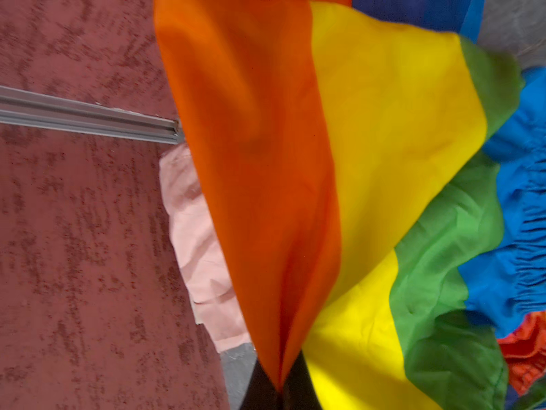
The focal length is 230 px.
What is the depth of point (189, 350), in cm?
45.4
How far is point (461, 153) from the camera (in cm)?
9.5
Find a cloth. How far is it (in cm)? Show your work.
Position in the image: (199, 254)
Opposite edges: (165, 152), (229, 348)
Apparent size = sqrt((229 - 165)**2 + (348 - 152)**2) = 206 px
Real size ~ 29.0 cm
Depth = focal length * real size / apparent size = 230 * 29.0 / 206 = 32.4 cm
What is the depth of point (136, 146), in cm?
45.7
